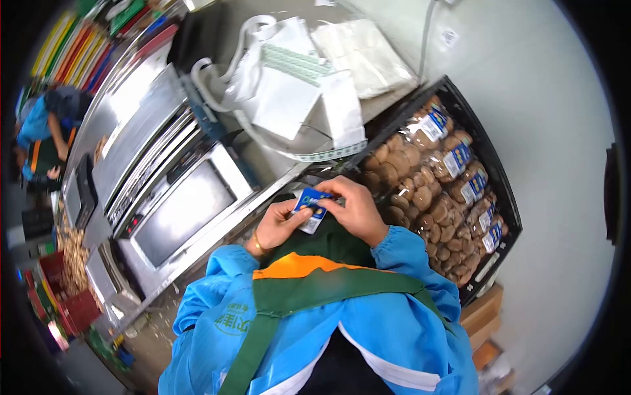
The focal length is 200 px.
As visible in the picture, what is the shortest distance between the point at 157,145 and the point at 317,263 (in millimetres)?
465

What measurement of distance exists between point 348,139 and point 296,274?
380 millimetres

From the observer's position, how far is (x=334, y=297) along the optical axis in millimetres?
184

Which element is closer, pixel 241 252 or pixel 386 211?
pixel 241 252

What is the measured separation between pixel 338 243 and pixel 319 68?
48.8 centimetres

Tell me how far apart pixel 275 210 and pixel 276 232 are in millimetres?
41

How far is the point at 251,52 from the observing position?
1.601ft

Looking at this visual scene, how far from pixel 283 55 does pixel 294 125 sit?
26.0 centimetres

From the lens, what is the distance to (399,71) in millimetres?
465

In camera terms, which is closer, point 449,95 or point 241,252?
point 241,252

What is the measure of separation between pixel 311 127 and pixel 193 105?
0.33 m

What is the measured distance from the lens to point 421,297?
0.20 metres

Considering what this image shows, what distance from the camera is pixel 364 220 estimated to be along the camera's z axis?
0.31 meters

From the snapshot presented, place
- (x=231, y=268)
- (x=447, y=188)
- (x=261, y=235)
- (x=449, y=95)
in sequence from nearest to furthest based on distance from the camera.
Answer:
1. (x=231, y=268)
2. (x=261, y=235)
3. (x=449, y=95)
4. (x=447, y=188)

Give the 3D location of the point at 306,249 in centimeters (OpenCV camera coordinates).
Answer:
(-1.3, 10.1, 36.6)

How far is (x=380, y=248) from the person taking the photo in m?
0.30

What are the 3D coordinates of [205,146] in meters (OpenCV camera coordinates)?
(-0.255, -0.116, 0.422)

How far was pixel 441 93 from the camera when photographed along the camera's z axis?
1.364 feet

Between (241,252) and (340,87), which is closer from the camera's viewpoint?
(241,252)

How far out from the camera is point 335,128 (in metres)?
0.49

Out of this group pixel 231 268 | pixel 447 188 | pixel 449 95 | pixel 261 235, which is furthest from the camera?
pixel 447 188

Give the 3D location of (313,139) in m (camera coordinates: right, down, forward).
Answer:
(0.001, -0.156, 0.562)

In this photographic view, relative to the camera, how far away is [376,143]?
40.7 cm
